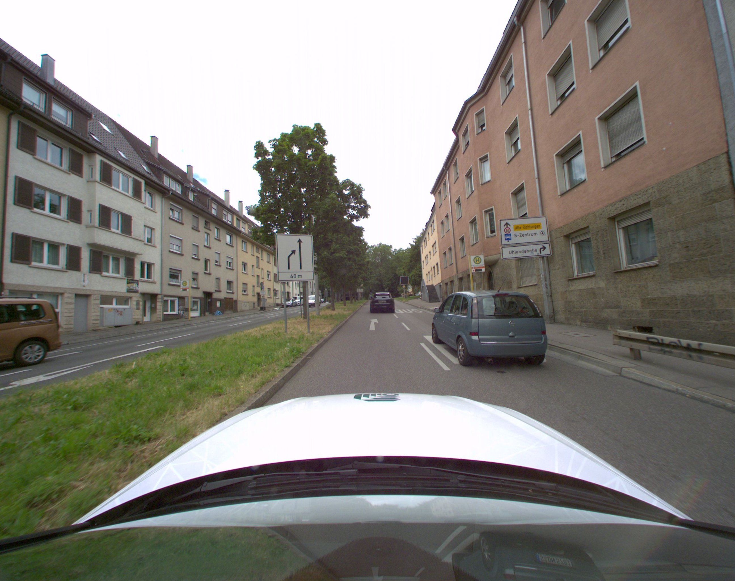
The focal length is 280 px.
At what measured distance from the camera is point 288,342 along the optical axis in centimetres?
740

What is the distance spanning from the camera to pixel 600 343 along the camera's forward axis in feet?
21.6

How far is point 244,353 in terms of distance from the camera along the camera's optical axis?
6149 mm

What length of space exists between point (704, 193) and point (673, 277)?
5.97 feet

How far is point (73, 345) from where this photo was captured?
8.27m

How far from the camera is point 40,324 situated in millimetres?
7493

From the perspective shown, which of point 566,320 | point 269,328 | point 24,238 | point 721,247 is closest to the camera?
point 721,247

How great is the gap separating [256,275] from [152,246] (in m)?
19.5

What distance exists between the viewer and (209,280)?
3023 cm

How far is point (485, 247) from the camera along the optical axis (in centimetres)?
1547

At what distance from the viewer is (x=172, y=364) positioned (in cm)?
519

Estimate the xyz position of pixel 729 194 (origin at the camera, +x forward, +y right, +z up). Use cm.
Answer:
(525, 682, 178)

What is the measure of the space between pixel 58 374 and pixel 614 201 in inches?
555

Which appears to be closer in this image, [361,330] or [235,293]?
[361,330]

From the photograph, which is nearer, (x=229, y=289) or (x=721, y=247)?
(x=721, y=247)

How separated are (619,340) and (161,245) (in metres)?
29.6

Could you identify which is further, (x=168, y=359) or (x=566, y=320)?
(x=566, y=320)

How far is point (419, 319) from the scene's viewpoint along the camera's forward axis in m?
16.0

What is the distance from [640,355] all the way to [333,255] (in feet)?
60.5

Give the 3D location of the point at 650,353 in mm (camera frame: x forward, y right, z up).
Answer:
(5493, 5554, -1262)

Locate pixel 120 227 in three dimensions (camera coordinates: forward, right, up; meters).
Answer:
(19.36, -17.77, 4.26)

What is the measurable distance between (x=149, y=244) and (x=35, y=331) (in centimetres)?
1875

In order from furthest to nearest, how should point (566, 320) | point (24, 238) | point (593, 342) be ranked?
point (24, 238)
point (566, 320)
point (593, 342)
